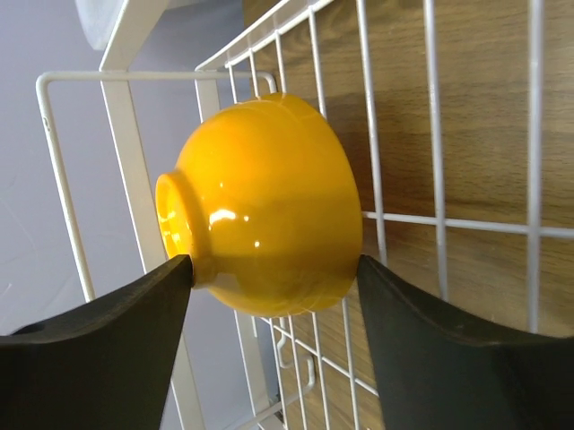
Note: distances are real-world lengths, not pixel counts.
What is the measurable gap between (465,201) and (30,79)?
28.0cm

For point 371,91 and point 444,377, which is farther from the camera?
point 371,91

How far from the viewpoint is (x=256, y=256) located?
5.10 inches

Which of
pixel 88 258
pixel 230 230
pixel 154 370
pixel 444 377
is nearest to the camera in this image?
pixel 444 377

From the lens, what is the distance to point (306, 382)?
12.13 inches

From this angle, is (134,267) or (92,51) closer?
(92,51)

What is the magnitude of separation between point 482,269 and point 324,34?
147mm

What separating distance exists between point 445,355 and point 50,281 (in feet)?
0.964

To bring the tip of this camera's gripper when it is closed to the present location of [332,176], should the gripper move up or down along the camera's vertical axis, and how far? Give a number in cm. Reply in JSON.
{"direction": "up", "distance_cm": 3.5}

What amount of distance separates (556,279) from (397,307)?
77 millimetres

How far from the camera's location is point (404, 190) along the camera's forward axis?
0.573ft

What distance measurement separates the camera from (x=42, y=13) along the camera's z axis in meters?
0.233

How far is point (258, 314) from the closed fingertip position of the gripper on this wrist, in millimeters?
23

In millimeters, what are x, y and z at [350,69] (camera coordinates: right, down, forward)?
(32, -79, 185)

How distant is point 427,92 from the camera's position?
0.152 meters

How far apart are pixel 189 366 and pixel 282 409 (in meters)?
0.085

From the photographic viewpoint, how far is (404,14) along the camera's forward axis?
0.152m

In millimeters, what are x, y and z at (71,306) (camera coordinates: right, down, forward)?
(-175, 70, 279)

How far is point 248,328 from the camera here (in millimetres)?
261

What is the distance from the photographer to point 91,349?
0.246ft

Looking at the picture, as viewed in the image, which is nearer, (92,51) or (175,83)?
(92,51)

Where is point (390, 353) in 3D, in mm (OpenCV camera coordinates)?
(29, 39, 101)

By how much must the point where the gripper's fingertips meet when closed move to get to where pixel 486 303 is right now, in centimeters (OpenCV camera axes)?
(9.2, 1.8, 0.3)

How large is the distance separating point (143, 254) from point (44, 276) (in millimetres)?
113

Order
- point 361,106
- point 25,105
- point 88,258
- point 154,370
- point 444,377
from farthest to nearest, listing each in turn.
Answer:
point 88,258, point 25,105, point 361,106, point 154,370, point 444,377

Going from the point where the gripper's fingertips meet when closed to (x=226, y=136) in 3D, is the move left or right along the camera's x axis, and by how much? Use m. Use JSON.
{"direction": "left", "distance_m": 0.018}

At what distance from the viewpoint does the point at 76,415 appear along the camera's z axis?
0.071 m
